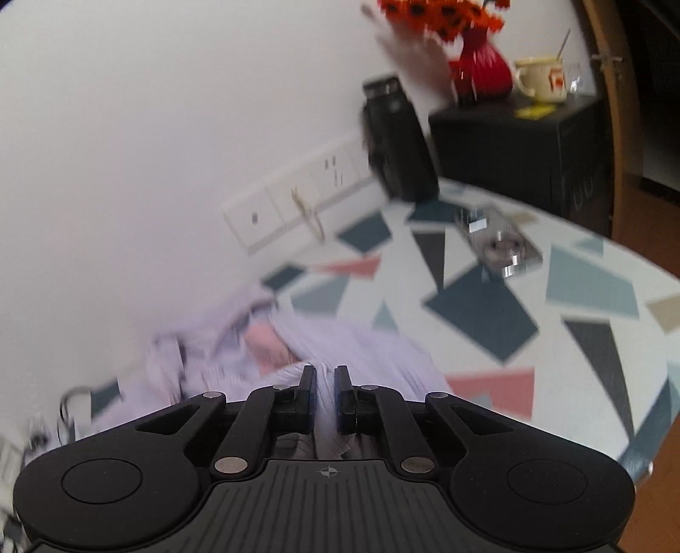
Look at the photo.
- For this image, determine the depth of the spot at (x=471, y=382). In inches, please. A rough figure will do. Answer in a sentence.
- From where the picture was taken, the spot at (x=471, y=382) is about 11 in away.
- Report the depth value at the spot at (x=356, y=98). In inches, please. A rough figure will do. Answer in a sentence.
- In camera coordinates, the spot at (x=356, y=98) has a depth of 20 in.
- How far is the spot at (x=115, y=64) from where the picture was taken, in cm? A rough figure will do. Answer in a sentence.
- The depth of the spot at (x=115, y=64) is 32 cm.
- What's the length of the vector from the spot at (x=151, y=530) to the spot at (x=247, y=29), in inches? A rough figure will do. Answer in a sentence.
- As the crow flies, the spot at (x=151, y=530) to the spot at (x=247, y=29) is 24 in.
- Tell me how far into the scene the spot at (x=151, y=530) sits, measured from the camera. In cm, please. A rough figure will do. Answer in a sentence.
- The spot at (x=151, y=530) has a depth from the camera of 4 cm.
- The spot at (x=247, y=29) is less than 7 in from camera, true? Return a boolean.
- False
